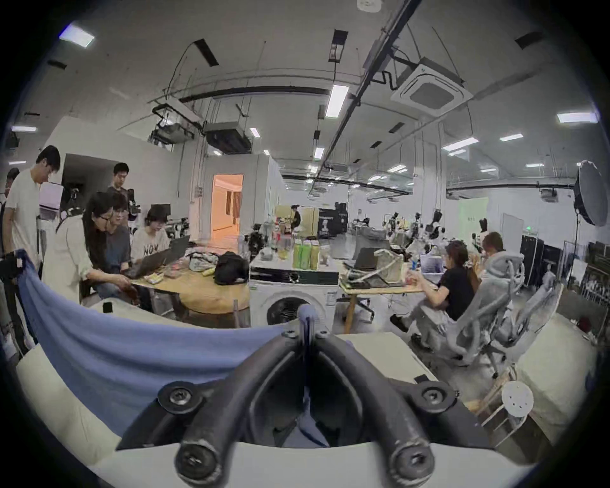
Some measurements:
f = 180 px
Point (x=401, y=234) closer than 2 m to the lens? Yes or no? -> no
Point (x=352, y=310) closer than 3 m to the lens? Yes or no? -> yes
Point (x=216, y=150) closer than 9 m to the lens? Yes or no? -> yes
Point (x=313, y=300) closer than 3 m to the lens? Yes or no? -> yes
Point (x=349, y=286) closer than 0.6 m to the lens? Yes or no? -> no
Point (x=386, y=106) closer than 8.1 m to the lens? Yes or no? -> yes
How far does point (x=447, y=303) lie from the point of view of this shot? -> approximately 1.01 m
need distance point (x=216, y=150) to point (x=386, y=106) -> approximately 6.09 m
